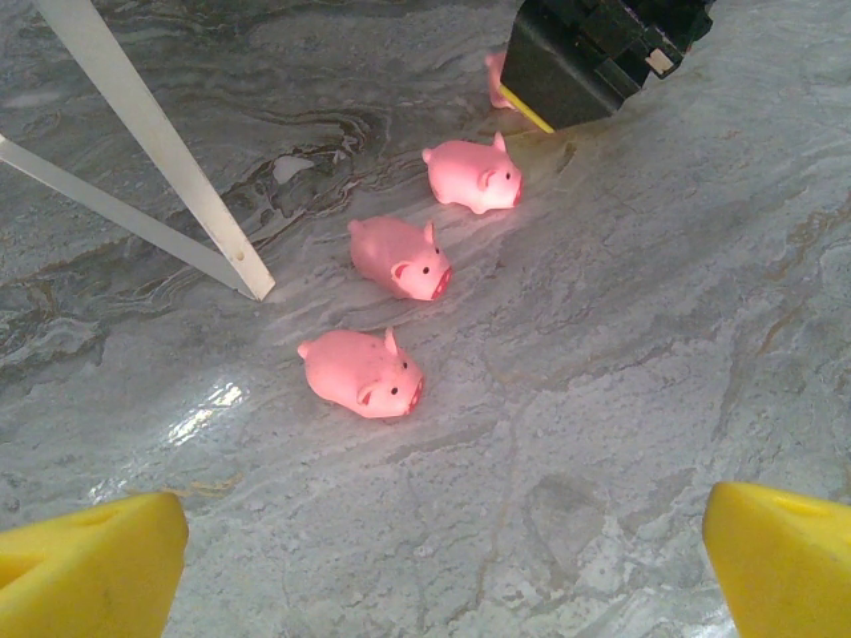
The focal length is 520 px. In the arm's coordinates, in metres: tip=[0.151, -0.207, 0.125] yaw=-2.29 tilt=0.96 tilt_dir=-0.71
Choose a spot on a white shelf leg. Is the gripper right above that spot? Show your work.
White shelf leg: pixel (75, 20)
Going straight down, the gripper lands at: (445, 566)
Gap right in the picture ≈ -0.087 m
Gap up in the picture ≈ 0.109 m
Picture right, in the arm's axes = (cos(yaw), sin(yaw)) = (cos(-2.29), sin(-2.29)) = (-0.659, -0.752)
Picture up, in the arm's axes = (-sin(yaw), cos(yaw)) = (0.752, -0.659)
Move = gap right × picture right + gap up × picture up = -0.087 × (-0.659, -0.752) + 0.109 × (0.752, -0.659) = (0.139, -0.006) m
New position = tip + move = (0.151, -0.207) + (0.139, -0.006) = (0.290, -0.213) m
Length of the move = √(0.139² + (-0.006)²) = 0.139 m
Lined up (within 0.02 m)? 0.139 ≥ 0.02, so no
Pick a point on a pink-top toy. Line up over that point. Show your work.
Pink-top toy: pixel (359, 371)
Going straight down, the gripper lands at: (445, 566)
Gap right in the picture ≈ -0.032 m
Gap up in the picture ≈ 0.065 m
Picture right, in the arm's axes = (cos(yaw), sin(yaw)) = (cos(-2.29), sin(-2.29)) = (-0.659, -0.752)
Picture up, in the arm's axes = (-sin(yaw), cos(yaw)) = (0.752, -0.659)
Move = gap right × picture right + gap up × picture up = -0.032 × (-0.659, -0.752) + 0.065 × (0.752, -0.659) = (0.070, -0.019) m
New position = tip + move = (0.151, -0.207) + (0.070, -0.019) = (0.221, -0.226) m
Length of the move = √(0.070² + (-0.019)²) = 0.073 m
Already lined up (within 0.02 m)? 0.073 ≥ 0.02, so no
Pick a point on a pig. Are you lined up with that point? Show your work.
Pig: pixel (474, 176)
Going straight down, the gripper lands at: (445, 566)
Gap right in the picture ≈ 0.015 m
Gap up in the picture ≈ 0.163 m
Picture right, in the arm's axes = (cos(yaw), sin(yaw)) = (cos(-2.29), sin(-2.29)) = (-0.659, -0.752)
Picture up, in the arm's axes = (-sin(yaw), cos(yaw)) = (0.752, -0.659)
Move = gap right × picture right + gap up × picture up = 0.015 × (-0.659, -0.752) + 0.163 × (0.752, -0.659) = (0.113, -0.119) m
New position = tip + move = (0.151, -0.207) + (0.113, -0.119) = (0.264, -0.326) m
Length of the move = √(0.113² + (-0.119)²) = 0.164 m
Lined up (within 0.02 m)? 0.164 ≥ 0.02, so no
